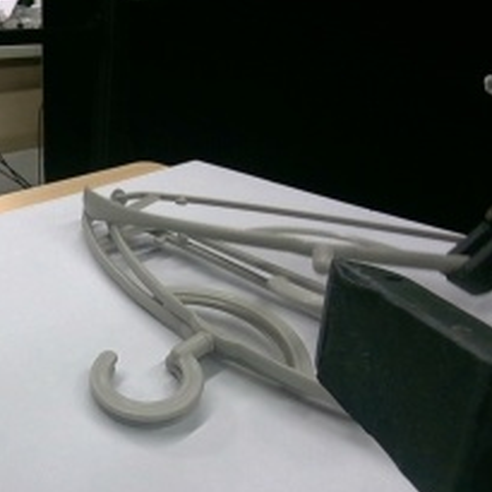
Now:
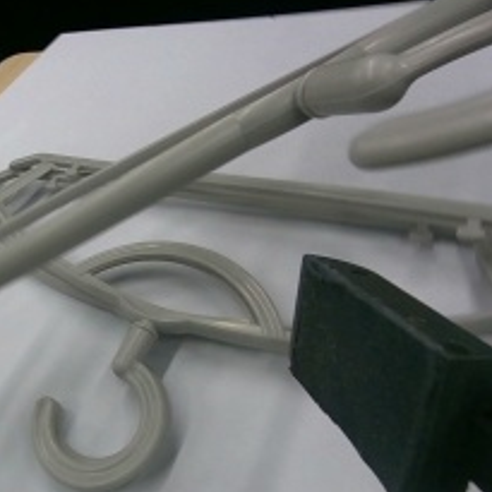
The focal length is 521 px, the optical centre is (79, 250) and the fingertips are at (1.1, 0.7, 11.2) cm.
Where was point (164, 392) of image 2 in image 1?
[202, 387]
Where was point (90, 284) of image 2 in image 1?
[172, 299]
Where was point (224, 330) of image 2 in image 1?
[266, 359]
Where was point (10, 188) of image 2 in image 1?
[129, 227]
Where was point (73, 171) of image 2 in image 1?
[178, 237]
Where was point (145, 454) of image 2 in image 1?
[175, 412]
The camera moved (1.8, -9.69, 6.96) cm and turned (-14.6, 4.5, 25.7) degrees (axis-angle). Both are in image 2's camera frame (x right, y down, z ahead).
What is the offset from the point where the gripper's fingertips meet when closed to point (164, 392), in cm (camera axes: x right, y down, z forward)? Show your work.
Match in image 1: (202, 387)
Lens distortion: small
With the camera's turn undone = (202, 387) rotated by (14.6, -4.5, -25.7) degrees = (175, 199)
Disparity in y = 199 − 392 = -193 px
Pixels from centre = 199 − 250 = -51 px
Depth = (focal length × move down − pixels from centre × move ahead) ÷ disparity = (521 × (-9.69) − (-51) × 6.96) ÷ (-193) = (-5048.49 − (-354.96)) ÷ (-193) = -4693.53 ÷ (-193) = 24.3 cm
Right of the camera = (x − centre x) × depth ÷ focal length = (164 − 79) × 24.3 ÷ 521 = 4.0 cm
Down from the camera = (y − centre y) × depth ÷ focal length = (392 − 250) × 24.3 ÷ 521 = 6.6 cm
Offset = (right, down, depth) − fingertips = (4.0, 6.6, 24.3) − (1.1, 0.7, 11.2) = (2.9, 5.9, 13.1) cm
Would closing now pinch that exact spot? no
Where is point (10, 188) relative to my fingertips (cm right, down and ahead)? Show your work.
Match in image 1: (129, 227)
Lens distortion: small
With the camera's turn undone = (129, 227) rotated by (14.6, -4.5, -25.7) degrees = (45, 83)
Disparity in y = 83 − 188 = -105 px
Pixels from centre = 83 − 250 = -167 px
Depth = (focal length × move down − pixels from centre × move ahead) ÷ disparity = (521 × (-9.69) − (-167) × 6.96) ÷ (-105) = (-5048.49 − (-1162.32)) ÷ (-105) = -3886.17 ÷ (-105) = 37.0 cm
Right of the camera = (x − centre x) × depth ÷ focal length = (10 − 79) × 37.0 ÷ 521 = -4.9 cm
Down from the camera = (y − centre y) × depth ÷ focal length = (188 − 250) × 37.0 ÷ 521 = -4.4 cm
Offset = (right, down, depth) − fingertips = (-4.9, -4.4, 37.0) − (1.1, 0.7, 11.2) = (-6.0, -5.1, 25.8) cm
Would closing now pinch that exact spot? no
